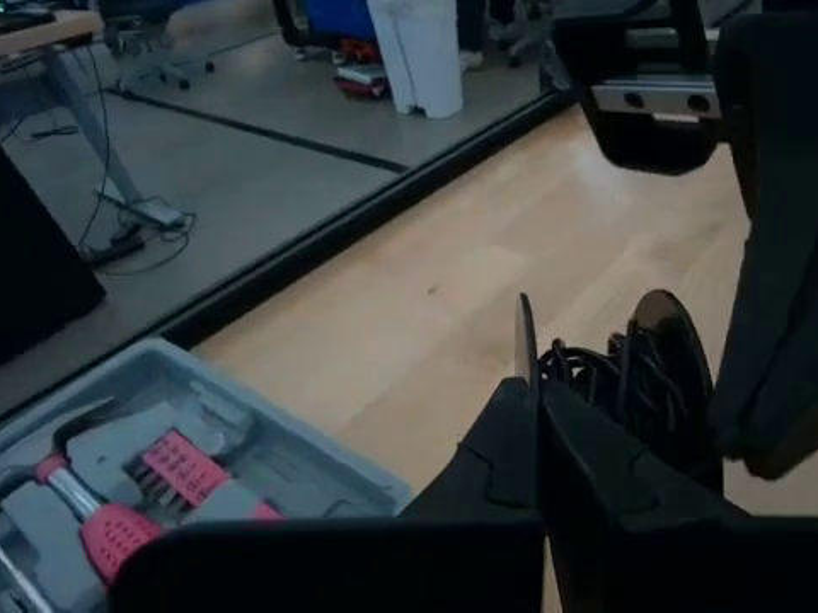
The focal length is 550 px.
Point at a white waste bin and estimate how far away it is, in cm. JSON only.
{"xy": [432, 79], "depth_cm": 270.2}
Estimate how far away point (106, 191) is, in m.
2.488
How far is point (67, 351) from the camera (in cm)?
165.3
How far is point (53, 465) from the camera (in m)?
0.245
